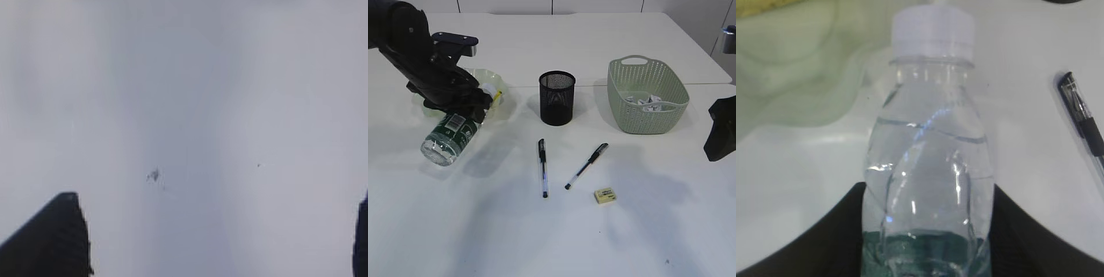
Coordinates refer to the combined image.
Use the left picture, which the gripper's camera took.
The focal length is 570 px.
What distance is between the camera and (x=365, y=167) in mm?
298

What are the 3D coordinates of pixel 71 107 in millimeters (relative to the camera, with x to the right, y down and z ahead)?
(-61, -17, 315)

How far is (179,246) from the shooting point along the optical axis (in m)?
0.325

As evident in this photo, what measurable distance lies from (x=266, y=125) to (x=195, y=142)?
0.129ft

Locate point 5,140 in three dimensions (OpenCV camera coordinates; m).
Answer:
(-0.098, 0.000, 0.325)

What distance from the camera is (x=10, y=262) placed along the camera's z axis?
0.092 m

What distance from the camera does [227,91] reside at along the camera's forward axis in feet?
0.983

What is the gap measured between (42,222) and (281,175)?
0.216m

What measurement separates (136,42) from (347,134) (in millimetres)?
122

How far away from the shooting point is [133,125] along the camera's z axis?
0.312 m

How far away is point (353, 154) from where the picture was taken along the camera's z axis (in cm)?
29.7

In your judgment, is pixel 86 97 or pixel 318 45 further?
pixel 86 97

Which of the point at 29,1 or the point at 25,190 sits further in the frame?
the point at 25,190

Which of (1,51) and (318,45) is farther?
(1,51)

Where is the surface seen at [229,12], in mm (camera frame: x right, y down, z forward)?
(23, -65, 290)

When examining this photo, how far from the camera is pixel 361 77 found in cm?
28.7

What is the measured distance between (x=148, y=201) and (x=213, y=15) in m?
0.108

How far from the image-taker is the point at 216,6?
0.953 feet

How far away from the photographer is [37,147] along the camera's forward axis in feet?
1.061

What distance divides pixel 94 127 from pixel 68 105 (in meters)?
0.018

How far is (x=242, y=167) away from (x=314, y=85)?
5.8 cm
